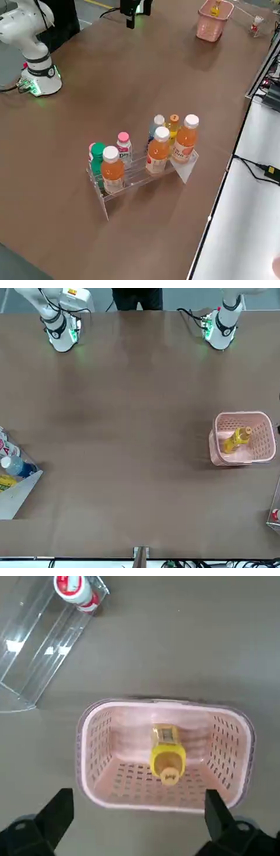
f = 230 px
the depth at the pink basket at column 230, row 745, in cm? 42.9
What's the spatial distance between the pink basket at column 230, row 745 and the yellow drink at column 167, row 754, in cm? 14.2
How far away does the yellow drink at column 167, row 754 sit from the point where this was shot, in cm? 37.1
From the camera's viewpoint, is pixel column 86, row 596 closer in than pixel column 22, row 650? yes
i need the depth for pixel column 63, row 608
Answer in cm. 50.1
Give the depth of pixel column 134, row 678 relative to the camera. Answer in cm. 53.1
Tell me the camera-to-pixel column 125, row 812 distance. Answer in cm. 60.1
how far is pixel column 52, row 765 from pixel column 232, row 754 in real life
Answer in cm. 43.4
